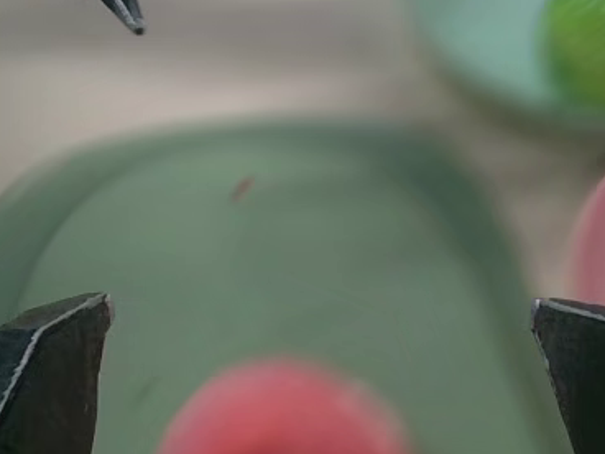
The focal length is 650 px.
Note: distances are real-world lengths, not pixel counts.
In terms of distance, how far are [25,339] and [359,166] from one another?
0.682 ft

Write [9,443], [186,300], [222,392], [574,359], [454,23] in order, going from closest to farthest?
[9,443], [574,359], [222,392], [186,300], [454,23]

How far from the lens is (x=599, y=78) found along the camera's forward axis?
26.1cm

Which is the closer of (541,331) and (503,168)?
(541,331)

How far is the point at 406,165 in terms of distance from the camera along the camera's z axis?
0.270 meters

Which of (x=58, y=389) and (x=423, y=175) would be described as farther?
(x=423, y=175)

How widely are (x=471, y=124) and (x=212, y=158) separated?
0.365 feet

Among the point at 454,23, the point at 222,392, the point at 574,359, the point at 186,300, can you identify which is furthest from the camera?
the point at 454,23

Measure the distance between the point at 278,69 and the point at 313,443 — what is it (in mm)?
196

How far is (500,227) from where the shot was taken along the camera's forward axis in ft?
0.820

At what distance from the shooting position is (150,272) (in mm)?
239

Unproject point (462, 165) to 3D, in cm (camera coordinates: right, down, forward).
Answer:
(6.5, -2.5, 26.9)

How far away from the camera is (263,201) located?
26.0cm

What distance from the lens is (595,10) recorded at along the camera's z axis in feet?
0.832

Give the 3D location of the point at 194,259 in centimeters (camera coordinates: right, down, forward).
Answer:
(-4.1, 1.2, 24.3)

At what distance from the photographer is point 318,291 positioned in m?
0.236

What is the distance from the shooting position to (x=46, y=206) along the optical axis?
25.6cm

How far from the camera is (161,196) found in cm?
26.0

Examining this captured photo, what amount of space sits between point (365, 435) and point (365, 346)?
0.057m

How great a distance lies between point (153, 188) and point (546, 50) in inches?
7.14

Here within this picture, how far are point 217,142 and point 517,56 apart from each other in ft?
0.470

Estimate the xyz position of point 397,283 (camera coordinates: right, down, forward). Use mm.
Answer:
(34, 21, 238)

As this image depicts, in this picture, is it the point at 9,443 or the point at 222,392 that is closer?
the point at 9,443
